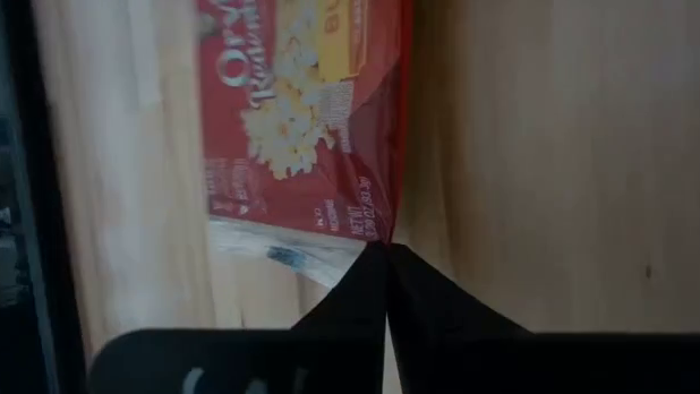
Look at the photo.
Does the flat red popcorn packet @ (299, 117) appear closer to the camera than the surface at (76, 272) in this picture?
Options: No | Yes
Yes
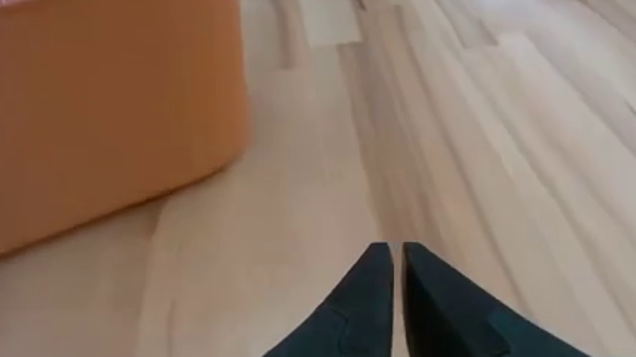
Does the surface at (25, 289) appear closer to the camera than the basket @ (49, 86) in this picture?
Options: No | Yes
No
